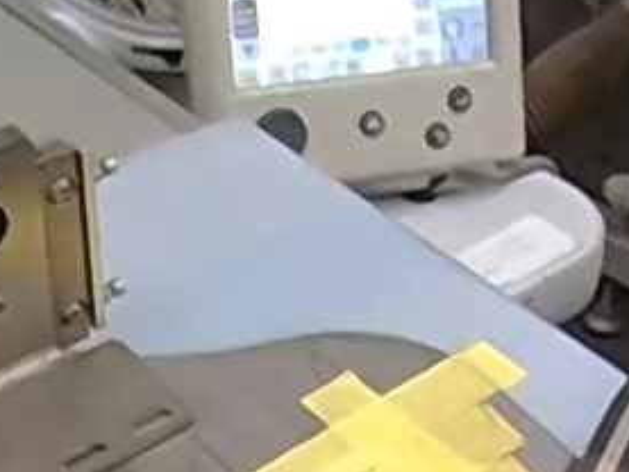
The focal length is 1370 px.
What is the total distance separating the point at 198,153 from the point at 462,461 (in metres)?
0.216

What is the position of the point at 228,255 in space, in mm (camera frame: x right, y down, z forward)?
(-38, 8, 601)

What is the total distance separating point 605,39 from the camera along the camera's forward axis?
1834 millimetres

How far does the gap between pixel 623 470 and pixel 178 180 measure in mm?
264

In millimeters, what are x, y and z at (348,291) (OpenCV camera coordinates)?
(14, 24, 582)

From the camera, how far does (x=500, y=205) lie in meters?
0.841

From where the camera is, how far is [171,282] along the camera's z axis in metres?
0.598

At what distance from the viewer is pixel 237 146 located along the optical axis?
0.637 meters

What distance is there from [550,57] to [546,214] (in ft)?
4.016

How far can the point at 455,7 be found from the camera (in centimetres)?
80.2

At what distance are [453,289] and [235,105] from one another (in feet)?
0.800

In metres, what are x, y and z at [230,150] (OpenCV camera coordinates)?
(-0.039, -0.040, 0.635)

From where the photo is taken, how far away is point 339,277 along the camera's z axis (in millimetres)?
586

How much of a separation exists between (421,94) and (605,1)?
0.958 metres

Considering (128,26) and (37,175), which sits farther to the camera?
(128,26)

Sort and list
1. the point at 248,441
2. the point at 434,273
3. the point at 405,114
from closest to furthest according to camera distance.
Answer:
the point at 248,441
the point at 434,273
the point at 405,114

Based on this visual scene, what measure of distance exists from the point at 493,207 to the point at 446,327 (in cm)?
28.2

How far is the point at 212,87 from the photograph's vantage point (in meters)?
0.773

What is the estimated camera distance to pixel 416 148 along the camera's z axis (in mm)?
801

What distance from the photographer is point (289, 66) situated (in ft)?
2.545

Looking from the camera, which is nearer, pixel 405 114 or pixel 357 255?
pixel 357 255

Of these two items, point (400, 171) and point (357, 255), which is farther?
point (400, 171)

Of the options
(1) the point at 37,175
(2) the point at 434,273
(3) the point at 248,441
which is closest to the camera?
(1) the point at 37,175
